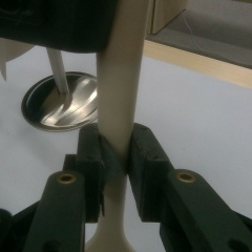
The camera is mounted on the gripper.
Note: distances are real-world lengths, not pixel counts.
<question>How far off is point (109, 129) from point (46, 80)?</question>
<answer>Roughly 0.328 meters.</answer>
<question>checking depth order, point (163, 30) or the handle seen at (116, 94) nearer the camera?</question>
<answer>The handle seen at (116, 94), I think.</answer>
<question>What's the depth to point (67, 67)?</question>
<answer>Approximately 0.430 meters.</answer>
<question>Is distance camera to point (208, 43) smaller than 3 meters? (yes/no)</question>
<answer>Yes</answer>
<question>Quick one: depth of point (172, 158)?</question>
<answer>Its depth is about 0.308 meters.</answer>
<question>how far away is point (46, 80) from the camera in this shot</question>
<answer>Looks like 0.380 meters.</answer>
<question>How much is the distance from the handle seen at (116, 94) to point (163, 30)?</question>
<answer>Looks like 2.015 meters.</answer>
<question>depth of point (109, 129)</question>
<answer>0.089 meters from the camera.</answer>
